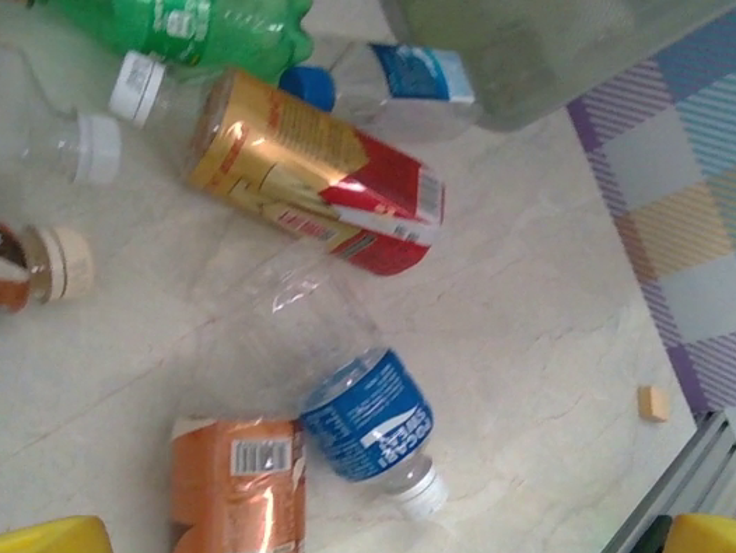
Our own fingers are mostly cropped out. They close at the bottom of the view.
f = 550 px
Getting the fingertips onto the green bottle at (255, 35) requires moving 70 mm left, 90 mm up and 276 mm forward.
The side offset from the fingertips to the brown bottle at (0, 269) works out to 146 mm left.
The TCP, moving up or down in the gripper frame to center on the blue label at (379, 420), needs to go 83 mm down.
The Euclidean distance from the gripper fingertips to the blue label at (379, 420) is 177 mm.
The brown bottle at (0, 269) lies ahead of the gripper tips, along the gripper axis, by 131 mm.
